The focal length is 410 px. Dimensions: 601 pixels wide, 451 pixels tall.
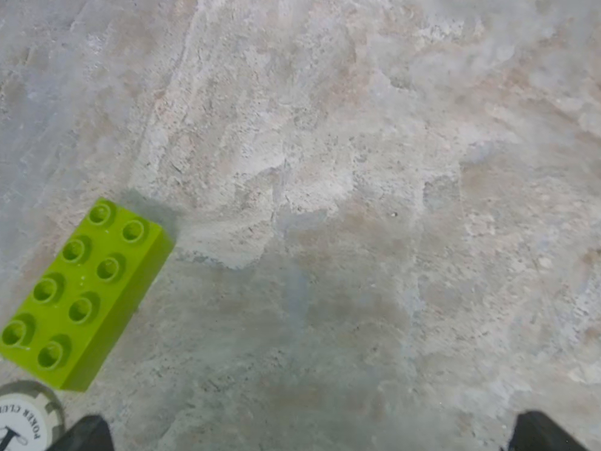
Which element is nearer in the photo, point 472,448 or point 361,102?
point 472,448

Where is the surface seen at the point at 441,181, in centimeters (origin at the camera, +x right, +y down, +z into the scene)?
(7.1, -2.1, 20.0)

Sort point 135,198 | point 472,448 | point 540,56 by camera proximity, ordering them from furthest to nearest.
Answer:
point 540,56
point 135,198
point 472,448

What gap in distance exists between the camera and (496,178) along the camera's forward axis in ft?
0.655

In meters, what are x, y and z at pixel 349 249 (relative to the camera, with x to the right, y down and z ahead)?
(0.023, 0.010, 0.187)

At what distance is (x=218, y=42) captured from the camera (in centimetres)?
24.0

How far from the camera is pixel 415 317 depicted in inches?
6.91

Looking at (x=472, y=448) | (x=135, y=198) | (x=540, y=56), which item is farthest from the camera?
(x=540, y=56)

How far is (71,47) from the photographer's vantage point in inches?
9.58

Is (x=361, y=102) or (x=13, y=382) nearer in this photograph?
(x=13, y=382)

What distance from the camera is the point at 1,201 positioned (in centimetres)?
20.4

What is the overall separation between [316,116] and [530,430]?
0.166 m

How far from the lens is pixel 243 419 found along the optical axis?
0.164 meters

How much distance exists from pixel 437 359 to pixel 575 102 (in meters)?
0.157

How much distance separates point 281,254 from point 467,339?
86mm

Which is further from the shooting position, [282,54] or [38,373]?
[282,54]

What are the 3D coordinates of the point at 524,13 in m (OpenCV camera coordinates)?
(0.141, -0.125, 0.244)

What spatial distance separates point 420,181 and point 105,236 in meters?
0.147

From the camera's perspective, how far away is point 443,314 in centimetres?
17.6

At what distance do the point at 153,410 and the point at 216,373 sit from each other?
2.6 cm

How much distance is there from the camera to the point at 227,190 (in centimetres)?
20.2

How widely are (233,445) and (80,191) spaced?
0.133m

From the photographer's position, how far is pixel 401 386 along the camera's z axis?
6.56 inches
